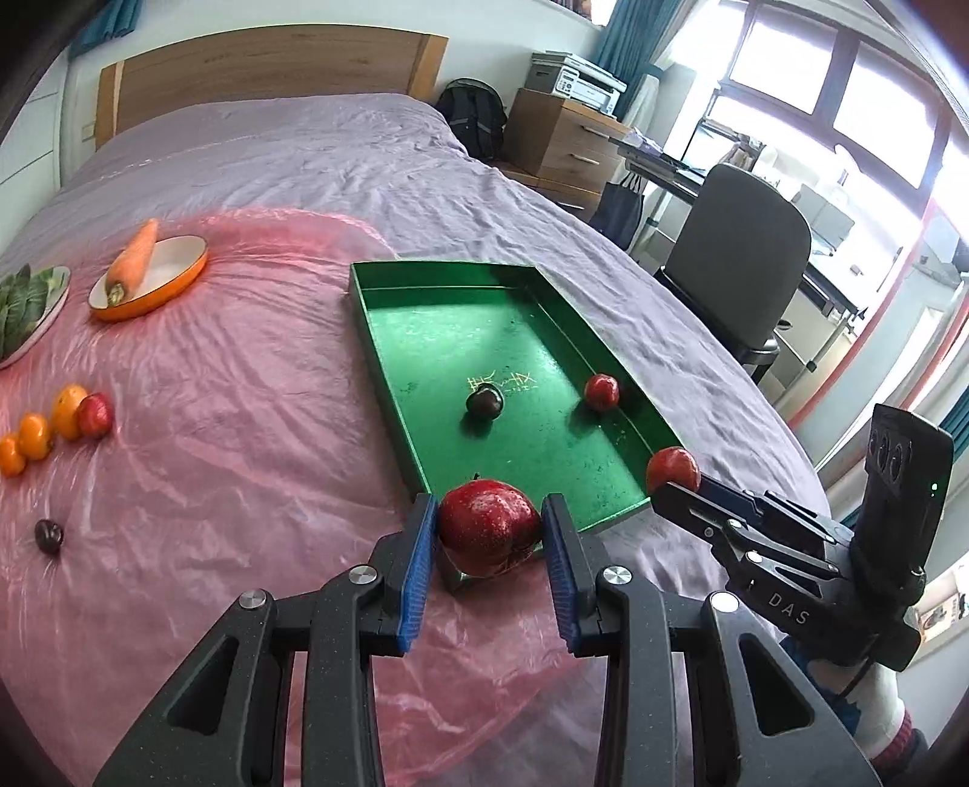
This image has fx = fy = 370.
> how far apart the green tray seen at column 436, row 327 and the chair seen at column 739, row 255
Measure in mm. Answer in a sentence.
It comes to 934 mm.
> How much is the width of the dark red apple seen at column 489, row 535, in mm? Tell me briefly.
Somewhere near 33 mm.
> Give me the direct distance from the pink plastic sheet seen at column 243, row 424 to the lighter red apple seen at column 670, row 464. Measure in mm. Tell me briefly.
Approximately 263 mm.
